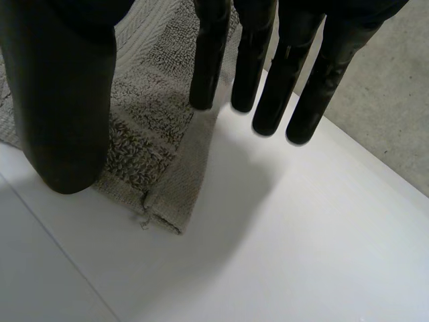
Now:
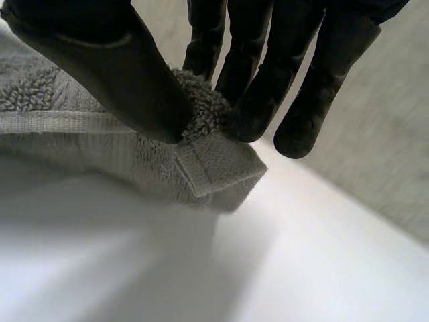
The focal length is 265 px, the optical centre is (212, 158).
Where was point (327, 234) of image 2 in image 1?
[331, 166]
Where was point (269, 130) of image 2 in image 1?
hidden
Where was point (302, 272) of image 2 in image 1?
[306, 192]
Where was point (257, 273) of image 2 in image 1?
[263, 185]
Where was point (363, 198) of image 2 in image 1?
[366, 143]
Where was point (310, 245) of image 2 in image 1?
[314, 171]
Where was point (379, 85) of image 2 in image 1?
[403, 21]
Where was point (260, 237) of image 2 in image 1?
[267, 156]
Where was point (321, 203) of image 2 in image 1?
[326, 140]
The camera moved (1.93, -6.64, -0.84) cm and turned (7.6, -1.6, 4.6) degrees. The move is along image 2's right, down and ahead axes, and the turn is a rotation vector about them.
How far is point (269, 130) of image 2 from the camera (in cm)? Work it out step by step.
In image 1: hidden, so can't triangulate
Estimated depth: about 57.9 cm
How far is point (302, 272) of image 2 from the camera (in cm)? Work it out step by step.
In image 1: (306, 192)
Lens distortion: small
Corrected for the turn = (306, 192) rotated by (-7.6, 1.6, -4.6) degrees = (321, 221)
Shift in y = 221 - 272 = -51 px
Pixels from centre = 221 - 158 = 63 px
Depth = (focal length * move down - pixels from centre * move ahead) / shift = (265 * (-6.64) - 63 * (-0.84)) / (-51) = (-1759.6 - (-52.92)) / (-51) = -1706.68 / (-51) = 33.5 cm
